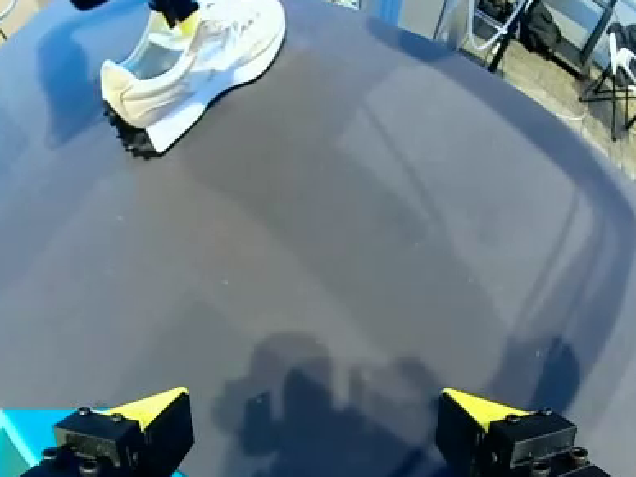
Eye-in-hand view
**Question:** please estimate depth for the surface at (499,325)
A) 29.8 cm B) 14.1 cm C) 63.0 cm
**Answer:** A) 29.8 cm

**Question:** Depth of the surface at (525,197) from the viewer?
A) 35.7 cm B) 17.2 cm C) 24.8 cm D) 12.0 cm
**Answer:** A) 35.7 cm

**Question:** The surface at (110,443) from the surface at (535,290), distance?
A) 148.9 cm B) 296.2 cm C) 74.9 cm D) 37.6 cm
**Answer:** D) 37.6 cm

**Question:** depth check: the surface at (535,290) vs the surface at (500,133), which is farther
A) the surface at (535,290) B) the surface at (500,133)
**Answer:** B) the surface at (500,133)

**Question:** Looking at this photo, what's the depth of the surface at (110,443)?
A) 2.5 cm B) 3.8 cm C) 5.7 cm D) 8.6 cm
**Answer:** C) 5.7 cm

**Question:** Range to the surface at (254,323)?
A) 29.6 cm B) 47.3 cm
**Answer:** A) 29.6 cm

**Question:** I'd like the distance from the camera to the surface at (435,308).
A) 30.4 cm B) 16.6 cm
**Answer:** A) 30.4 cm

